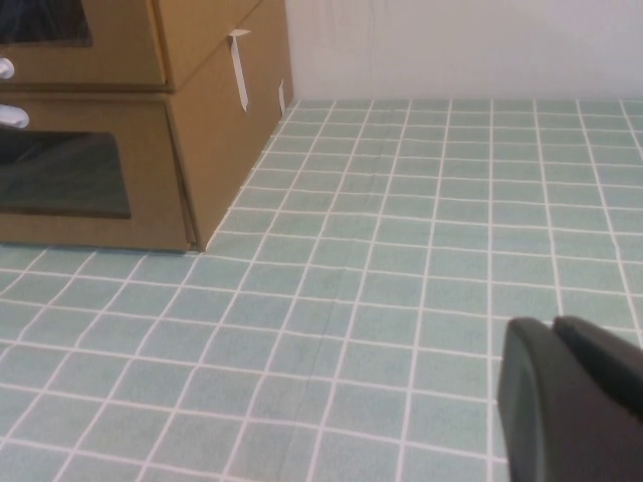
**Question:** How much distance lies between point column 252, row 140 and the white wall at column 452, row 45, point to point, in centimeters? Tell me briefly.
**Answer:** Estimated: 28.0 cm.

**Question:** Report the depth value at the white wall at column 452, row 45. Give it in centimeters. Answer in a sentence.
**Answer:** The depth is 73.5 cm.

**Question:** What's the distance from my viewpoint to point column 593, row 309, in centimeters? Answer in a sentence.
**Answer:** Point column 593, row 309 sits about 43.4 cm away.

**Question:** Tell me if point column 505, row 24 is farther away than point column 628, row 300. True or false?
**Answer:** true

**Question:** Camera distance of point column 372, row 173, in centimeters? Answer in a sentence.
**Answer:** Its depth is about 62.5 cm.

**Question:** ok so point column 252, row 140 and point column 385, row 268, which one is further away from the camera in this shot
Tell me briefly.
**Answer:** point column 252, row 140

**Question:** Tell me how far into the scene point column 70, row 185 sits, measured from the camera. Give it in centimeters. Answer in a sentence.
**Answer:** I'd say 51.2 cm.

